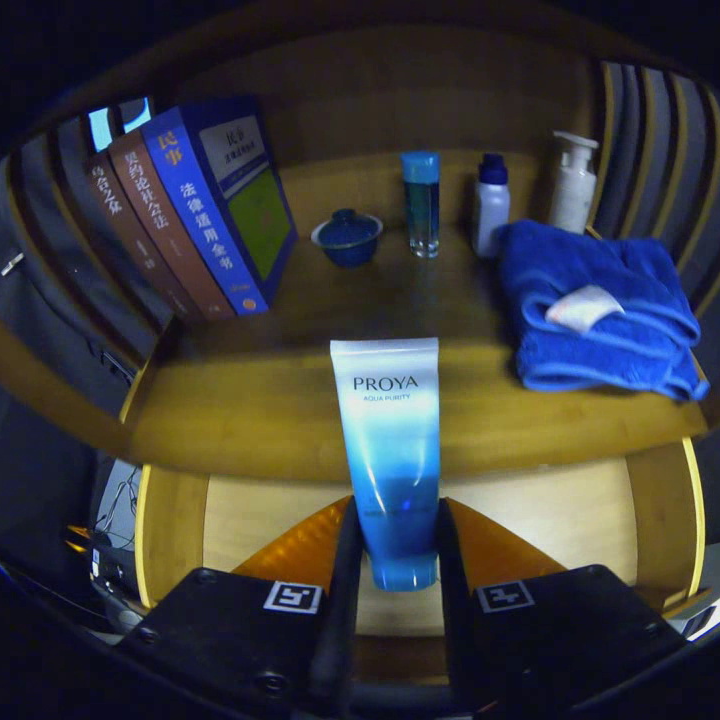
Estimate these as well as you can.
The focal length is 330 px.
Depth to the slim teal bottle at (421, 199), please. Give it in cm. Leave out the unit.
27.8
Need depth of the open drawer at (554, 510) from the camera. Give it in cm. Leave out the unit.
28.0
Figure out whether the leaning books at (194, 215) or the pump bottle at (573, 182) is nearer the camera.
leaning books
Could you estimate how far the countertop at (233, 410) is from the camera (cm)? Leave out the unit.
24.7
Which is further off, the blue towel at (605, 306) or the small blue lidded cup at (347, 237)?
small blue lidded cup
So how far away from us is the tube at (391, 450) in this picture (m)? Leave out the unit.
0.110
